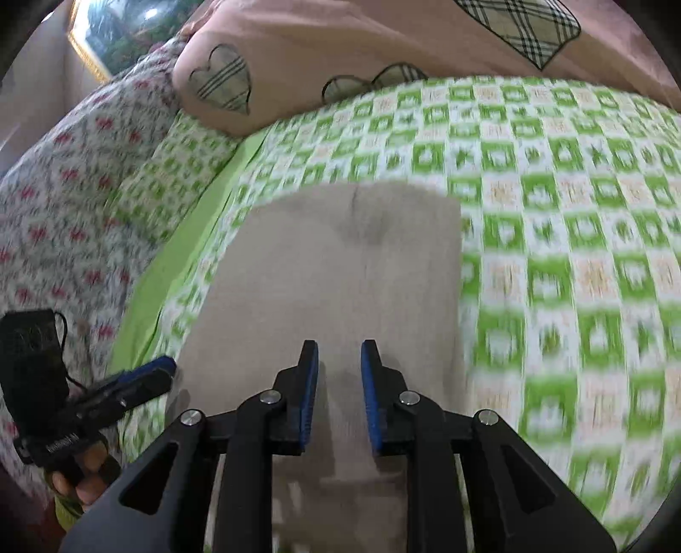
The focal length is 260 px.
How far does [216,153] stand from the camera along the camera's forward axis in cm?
55.2

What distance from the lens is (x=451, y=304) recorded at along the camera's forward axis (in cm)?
14.6

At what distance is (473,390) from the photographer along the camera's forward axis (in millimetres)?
143

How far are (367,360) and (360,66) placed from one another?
1.498 ft

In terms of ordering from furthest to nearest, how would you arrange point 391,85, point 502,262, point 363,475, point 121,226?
point 121,226 > point 391,85 > point 502,262 > point 363,475

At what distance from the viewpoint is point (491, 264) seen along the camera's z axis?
18.1 centimetres

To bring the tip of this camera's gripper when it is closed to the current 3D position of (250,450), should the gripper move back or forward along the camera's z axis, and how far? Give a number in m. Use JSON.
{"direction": "back", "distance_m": 0.075}

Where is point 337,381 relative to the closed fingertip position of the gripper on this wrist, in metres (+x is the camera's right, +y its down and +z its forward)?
(-0.002, 0.020, 0.013)

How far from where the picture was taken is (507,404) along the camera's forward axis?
12.6 centimetres

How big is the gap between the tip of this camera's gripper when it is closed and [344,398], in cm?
2.8

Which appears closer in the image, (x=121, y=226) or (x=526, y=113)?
(x=526, y=113)

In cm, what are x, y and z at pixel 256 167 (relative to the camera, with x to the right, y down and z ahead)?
(-15.4, -21.6, 44.3)

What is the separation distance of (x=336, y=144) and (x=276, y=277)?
9.87 inches

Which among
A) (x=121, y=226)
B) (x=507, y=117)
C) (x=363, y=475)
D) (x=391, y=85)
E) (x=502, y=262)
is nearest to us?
(x=363, y=475)

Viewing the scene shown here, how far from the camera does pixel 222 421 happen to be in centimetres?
7.0

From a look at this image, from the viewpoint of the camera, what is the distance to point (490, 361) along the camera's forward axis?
0.147m

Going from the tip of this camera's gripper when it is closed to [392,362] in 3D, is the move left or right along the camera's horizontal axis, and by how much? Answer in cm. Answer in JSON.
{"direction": "right", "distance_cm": 2.8}

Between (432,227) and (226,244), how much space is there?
0.971 ft

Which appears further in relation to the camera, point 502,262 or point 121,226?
point 121,226

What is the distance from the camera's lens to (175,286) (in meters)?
0.375

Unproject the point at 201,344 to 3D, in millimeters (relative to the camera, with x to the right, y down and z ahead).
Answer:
(-106, 48, 181)

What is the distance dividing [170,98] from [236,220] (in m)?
0.509

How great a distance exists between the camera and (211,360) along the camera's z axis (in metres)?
0.172

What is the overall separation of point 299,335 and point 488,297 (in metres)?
0.137

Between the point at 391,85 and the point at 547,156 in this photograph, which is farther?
the point at 391,85

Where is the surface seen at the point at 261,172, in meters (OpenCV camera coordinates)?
(-0.135, -0.195, 0.422)

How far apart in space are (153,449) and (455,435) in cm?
9.1
